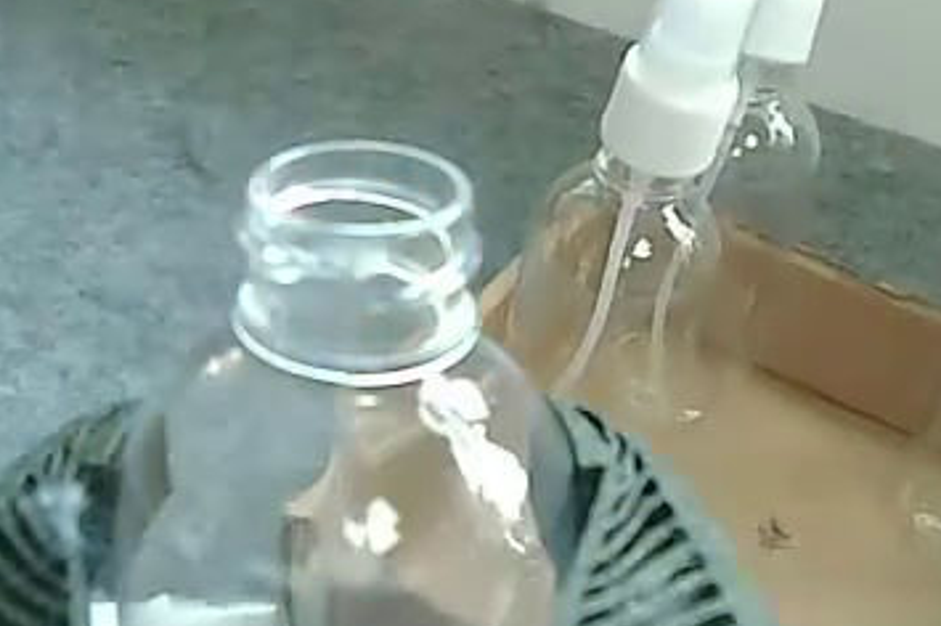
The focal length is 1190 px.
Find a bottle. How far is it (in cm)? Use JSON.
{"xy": [345, 489], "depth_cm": 10.0}
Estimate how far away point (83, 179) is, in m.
0.397
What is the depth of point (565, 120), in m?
0.451
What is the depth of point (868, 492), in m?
0.308
